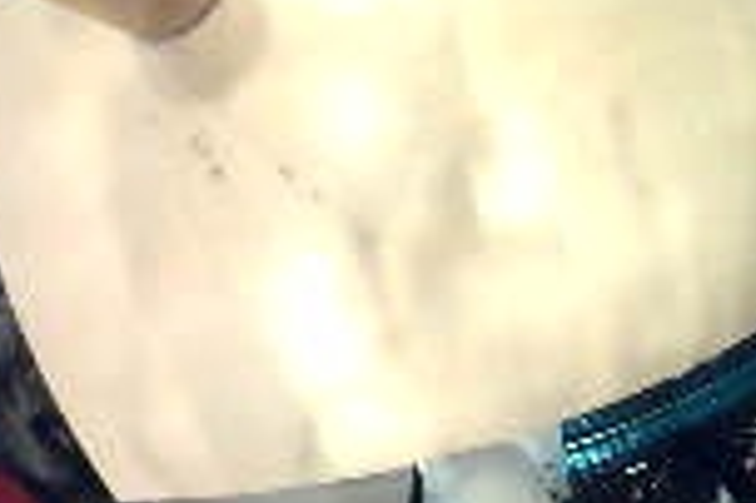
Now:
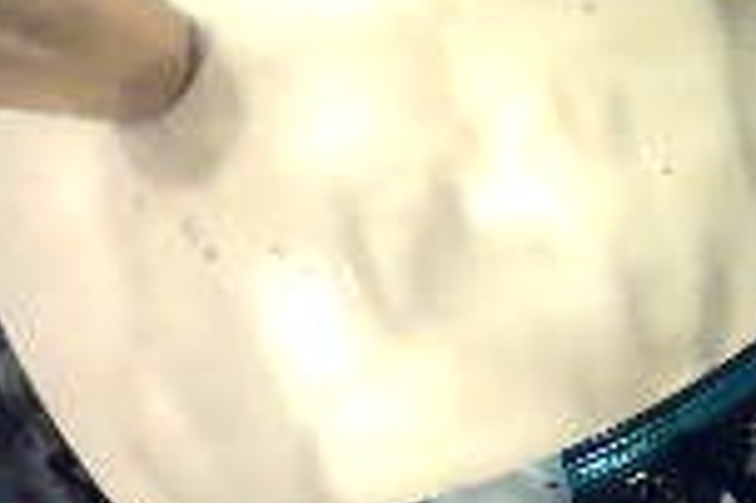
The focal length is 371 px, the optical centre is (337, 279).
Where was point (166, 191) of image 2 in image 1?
[180, 107]
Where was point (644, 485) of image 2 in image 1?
[642, 478]
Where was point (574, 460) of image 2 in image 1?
[572, 440]
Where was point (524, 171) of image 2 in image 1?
[545, 116]
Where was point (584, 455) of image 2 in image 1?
[582, 438]
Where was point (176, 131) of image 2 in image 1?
[196, 50]
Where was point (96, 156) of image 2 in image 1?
[115, 70]
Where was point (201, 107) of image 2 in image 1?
[228, 29]
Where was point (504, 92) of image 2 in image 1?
[529, 38]
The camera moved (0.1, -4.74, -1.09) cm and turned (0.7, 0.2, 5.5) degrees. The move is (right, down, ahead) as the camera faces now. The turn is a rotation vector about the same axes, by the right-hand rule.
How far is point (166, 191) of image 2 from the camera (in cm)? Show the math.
Match in image 1: (180, 107)
Lens distortion: too large to triangulate
Depth ≈ 27.2 cm
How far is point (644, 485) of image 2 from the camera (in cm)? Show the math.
Match in image 1: (642, 478)
Lens distortion: too large to triangulate
Depth ≈ 31.8 cm
